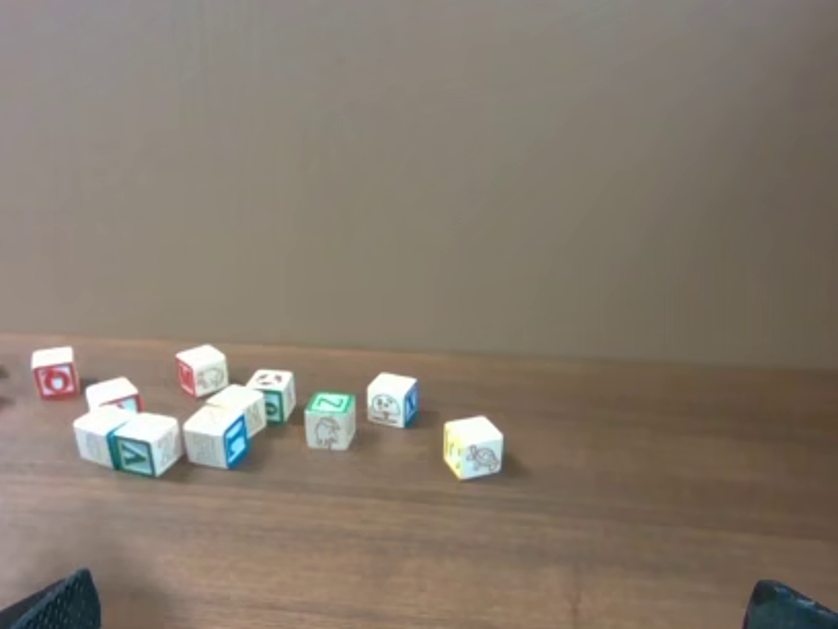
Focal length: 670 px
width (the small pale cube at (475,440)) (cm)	3.9
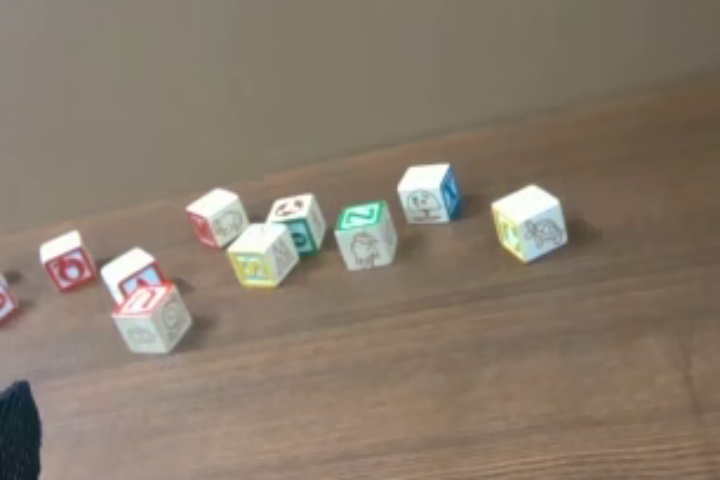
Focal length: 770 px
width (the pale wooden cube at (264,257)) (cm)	4.4
